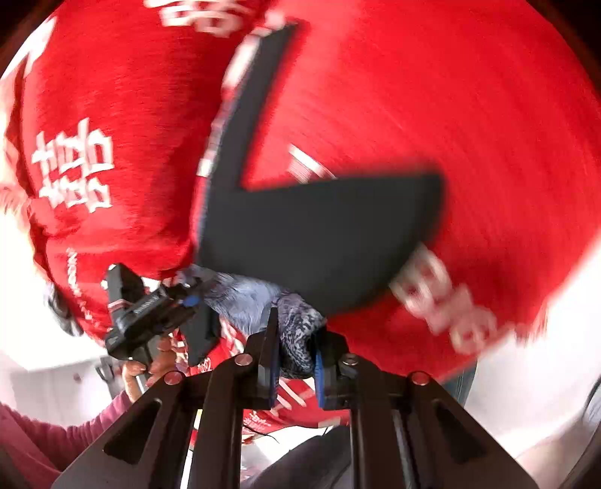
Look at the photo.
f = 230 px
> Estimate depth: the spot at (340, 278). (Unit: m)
0.174 m
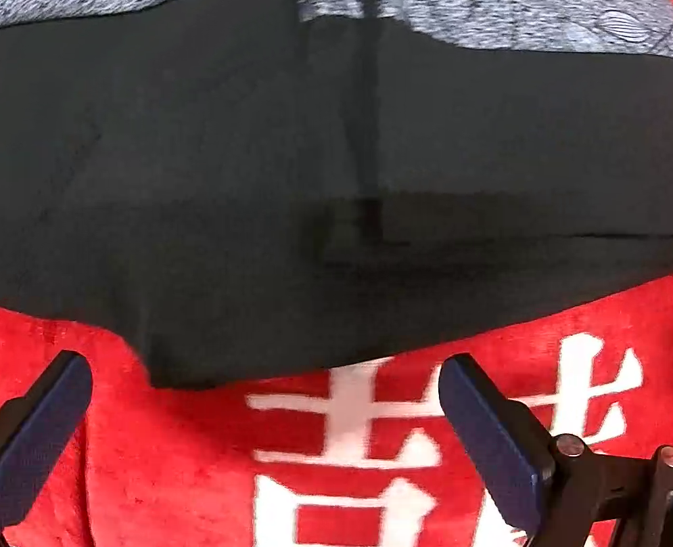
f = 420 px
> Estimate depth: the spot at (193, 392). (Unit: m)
0.162 m
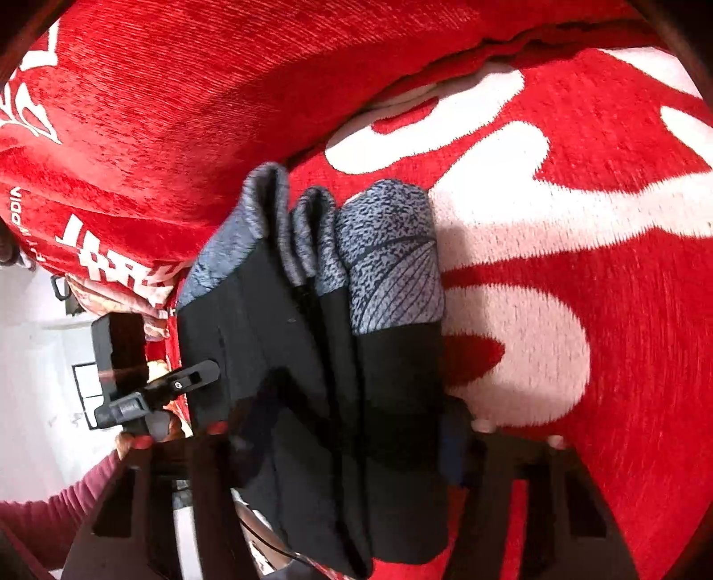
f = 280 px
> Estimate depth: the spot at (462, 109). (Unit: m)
0.116 m
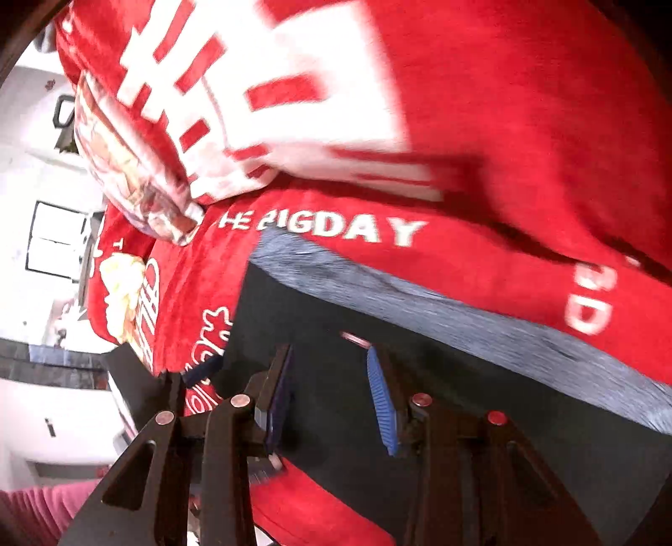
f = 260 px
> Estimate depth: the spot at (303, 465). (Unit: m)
0.176 m
